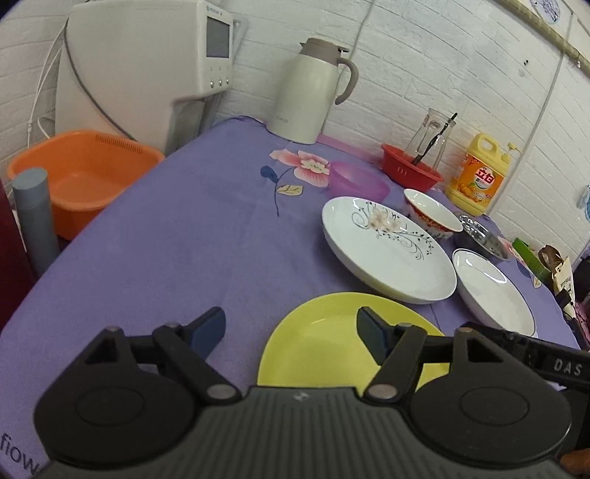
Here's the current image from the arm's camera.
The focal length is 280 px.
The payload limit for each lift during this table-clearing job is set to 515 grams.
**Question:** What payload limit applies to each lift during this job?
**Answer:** The payload limit for each lift is 515 grams.

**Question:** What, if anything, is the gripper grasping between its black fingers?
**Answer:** Nothing is grasped

**Question:** What's the additional depth of the point at (432, 163) compared with the yellow plate seen at (325, 346)?
**Answer:** 41.3 cm

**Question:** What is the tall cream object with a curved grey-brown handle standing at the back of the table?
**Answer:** A thermos jug

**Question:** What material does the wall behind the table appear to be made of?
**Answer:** The wall appears to be made of white-painted brick.

